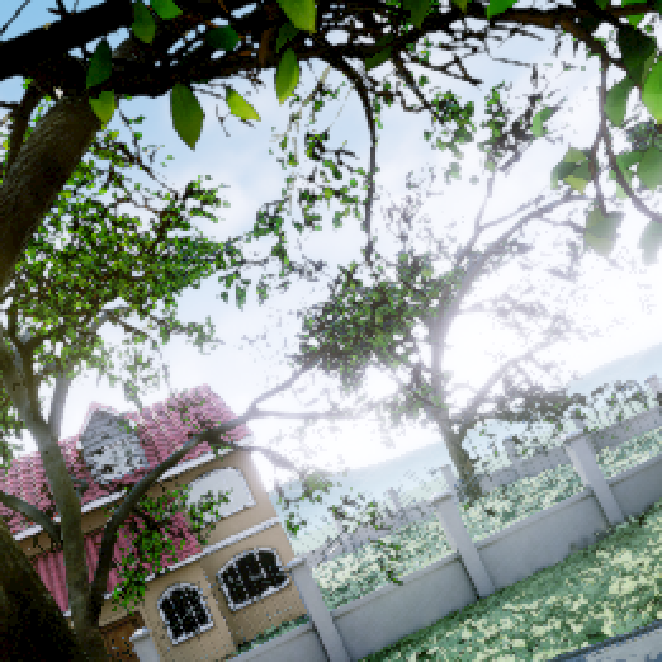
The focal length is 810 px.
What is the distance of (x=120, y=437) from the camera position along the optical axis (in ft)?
89.8

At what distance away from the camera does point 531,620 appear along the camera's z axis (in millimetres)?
14587

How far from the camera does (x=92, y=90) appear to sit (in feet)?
6.93

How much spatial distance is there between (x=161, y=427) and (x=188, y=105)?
2924cm

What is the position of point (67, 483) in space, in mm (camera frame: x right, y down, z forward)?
(-4945, 2865, 14541)

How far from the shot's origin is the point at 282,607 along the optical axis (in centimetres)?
2690

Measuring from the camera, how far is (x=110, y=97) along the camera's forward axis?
2.61 meters

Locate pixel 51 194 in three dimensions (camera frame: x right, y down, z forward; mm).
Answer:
(-1509, -716, 4318)

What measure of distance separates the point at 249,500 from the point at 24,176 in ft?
80.6

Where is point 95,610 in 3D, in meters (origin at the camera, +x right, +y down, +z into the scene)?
(-4.30, 5.07, 13.97)

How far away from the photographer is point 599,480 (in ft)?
64.0

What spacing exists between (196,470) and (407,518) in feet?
67.3

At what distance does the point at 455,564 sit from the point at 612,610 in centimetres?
550

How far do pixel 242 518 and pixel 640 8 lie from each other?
2667 cm

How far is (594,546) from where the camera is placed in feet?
60.8

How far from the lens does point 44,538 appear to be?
25867 millimetres

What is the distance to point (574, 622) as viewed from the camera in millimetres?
13304
